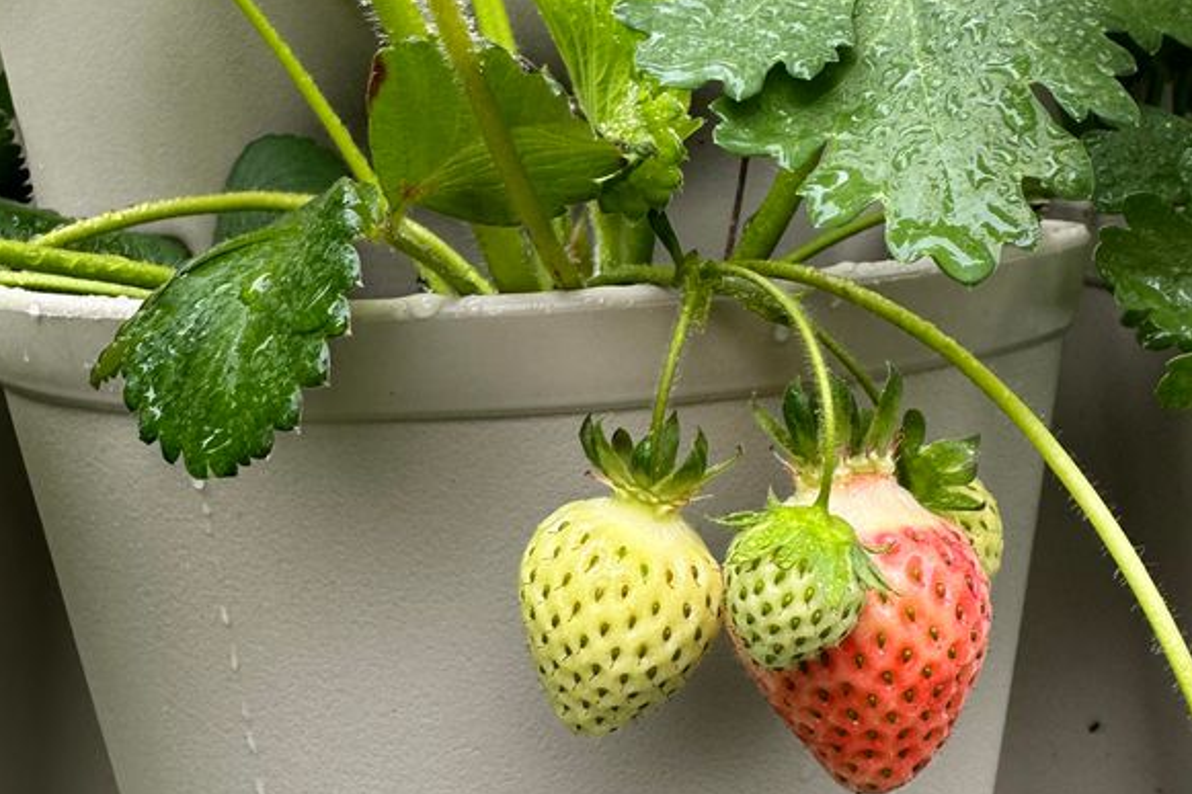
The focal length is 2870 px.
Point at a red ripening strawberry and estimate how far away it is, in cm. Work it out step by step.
Pixel: (889, 643)
Edge pixels: (862, 792), (916, 499)
Apparent span = √((916 - 862)² + (792 - 499)²) = 298 px
Physical span ≈ 3.9 cm
Depth = focal length × physical span / apparent span = 2870 × 3.9 / 298 = 37.6 cm
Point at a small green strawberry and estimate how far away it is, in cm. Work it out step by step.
Pixel: (622, 585)
Edge pixels: (593, 735), (671, 417)
Apparent span = √((671 - 593)² + (735 - 417)²) = 327 px
Physical span ≈ 4.2 cm
Depth = focal length × physical span / apparent span = 2870 × 4.2 / 327 = 36.9 cm
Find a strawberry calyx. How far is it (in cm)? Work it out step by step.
Pixel: (649, 462)
Edge pixels: (579, 442), (714, 477)
Apparent span = √((714 - 579)² + (477 - 442)²) = 139 px
Physical span ≈ 1.8 cm
Depth = focal length × physical span / apparent span = 2870 × 1.8 / 139 = 37.2 cm
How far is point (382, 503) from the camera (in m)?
0.390
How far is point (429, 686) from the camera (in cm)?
39.7
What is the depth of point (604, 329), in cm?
38.5
